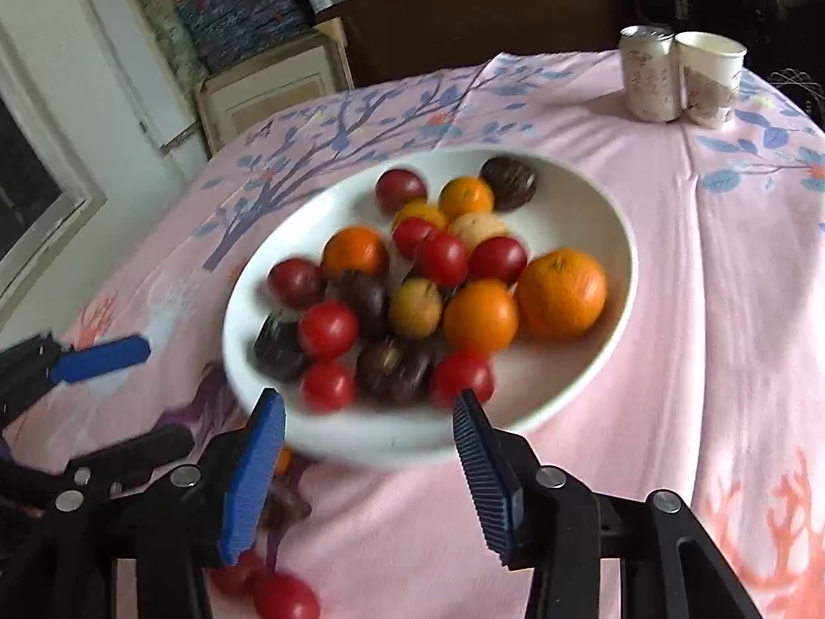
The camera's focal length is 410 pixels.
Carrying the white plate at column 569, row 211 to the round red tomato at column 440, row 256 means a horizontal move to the left in the frame.
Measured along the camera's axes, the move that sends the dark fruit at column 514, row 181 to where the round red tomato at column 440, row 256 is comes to 6.4 cm to the left, 5.9 cm down and 5.9 cm back.
